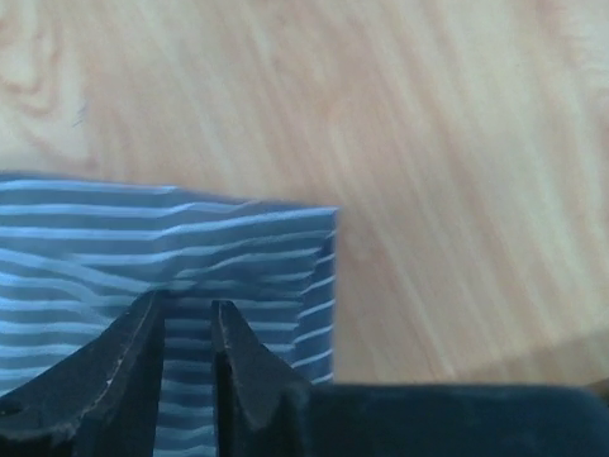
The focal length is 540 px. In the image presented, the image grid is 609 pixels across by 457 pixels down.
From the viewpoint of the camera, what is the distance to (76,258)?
0.137 m

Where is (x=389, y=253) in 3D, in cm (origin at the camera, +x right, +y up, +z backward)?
(2.5, -0.8, -17.1)

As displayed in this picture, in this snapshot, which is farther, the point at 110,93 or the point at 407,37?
the point at 407,37

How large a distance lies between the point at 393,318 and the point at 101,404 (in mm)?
111

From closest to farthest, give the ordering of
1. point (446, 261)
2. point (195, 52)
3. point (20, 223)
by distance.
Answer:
point (20, 223) → point (195, 52) → point (446, 261)

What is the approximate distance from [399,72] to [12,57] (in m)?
0.114

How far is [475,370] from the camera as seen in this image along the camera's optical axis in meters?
0.178

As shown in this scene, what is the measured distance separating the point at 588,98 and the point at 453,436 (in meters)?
0.185

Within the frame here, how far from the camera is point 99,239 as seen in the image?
138 millimetres

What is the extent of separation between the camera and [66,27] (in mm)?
144

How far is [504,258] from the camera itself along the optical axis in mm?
182

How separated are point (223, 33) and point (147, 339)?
0.302 feet

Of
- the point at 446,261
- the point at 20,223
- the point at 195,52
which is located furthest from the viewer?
the point at 446,261

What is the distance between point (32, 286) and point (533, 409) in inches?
5.10

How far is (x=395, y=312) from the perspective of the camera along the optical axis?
171 mm

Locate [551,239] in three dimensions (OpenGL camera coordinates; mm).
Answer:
(76, -4, -187)

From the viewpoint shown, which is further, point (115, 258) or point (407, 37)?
point (407, 37)

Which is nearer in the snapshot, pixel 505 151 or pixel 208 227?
pixel 208 227

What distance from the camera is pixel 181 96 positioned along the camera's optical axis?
153 mm

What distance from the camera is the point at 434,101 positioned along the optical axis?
0.579 ft

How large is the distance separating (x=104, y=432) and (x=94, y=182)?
0.280ft

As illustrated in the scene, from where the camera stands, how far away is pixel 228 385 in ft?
0.286

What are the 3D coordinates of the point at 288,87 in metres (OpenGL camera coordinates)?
(-0.005, 0.041, -0.163)
